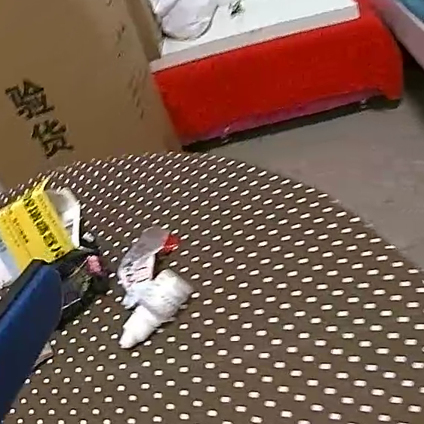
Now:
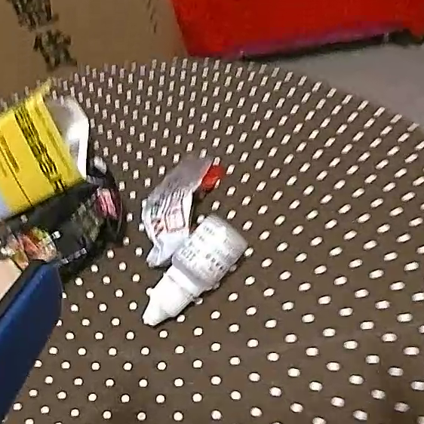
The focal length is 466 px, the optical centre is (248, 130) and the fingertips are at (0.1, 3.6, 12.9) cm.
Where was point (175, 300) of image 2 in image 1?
[142, 329]
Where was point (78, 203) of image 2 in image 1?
[74, 266]
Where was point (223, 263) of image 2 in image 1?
[174, 302]
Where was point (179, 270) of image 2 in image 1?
[144, 308]
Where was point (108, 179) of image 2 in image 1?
[95, 248]
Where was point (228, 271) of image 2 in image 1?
[180, 308]
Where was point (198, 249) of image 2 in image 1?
[155, 292]
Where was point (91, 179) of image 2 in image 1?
[83, 249]
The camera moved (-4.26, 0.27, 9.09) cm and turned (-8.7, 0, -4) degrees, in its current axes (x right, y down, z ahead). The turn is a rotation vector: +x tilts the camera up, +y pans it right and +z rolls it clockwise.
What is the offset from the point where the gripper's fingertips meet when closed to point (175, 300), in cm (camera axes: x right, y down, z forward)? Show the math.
Same point in image 1: (142, 329)
Lens distortion: too large to triangulate
Estimated depth ≈ 20.2 cm
Right of the camera ≈ -3.4 cm
Down from the camera ≈ 7.8 cm
Offset = (right, down, depth) − fingertips = (-3.4, 7.8, 20.2) − (0.1, 3.6, 12.9) = (-3.5, 4.2, 7.3) cm
If I closed now, would that point be between the fingertips? no
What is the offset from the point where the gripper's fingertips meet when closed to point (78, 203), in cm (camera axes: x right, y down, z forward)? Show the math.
Same point in image 1: (74, 266)
Lens distortion: too large to triangulate
Estimated depth ≈ 25.3 cm
Right of the camera ≈ -9.8 cm
Down from the camera ≈ 4.2 cm
Offset = (right, down, depth) − fingertips = (-9.8, 4.2, 25.3) − (0.1, 3.6, 12.9) = (-9.9, 0.6, 12.4) cm
If I closed now, would that point be between the fingertips? no
